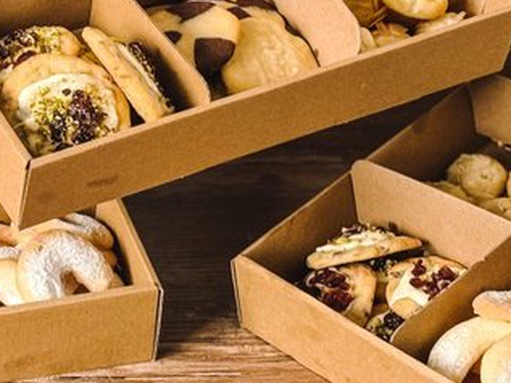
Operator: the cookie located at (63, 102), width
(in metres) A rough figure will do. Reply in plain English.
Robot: Roughly 0.06 m.
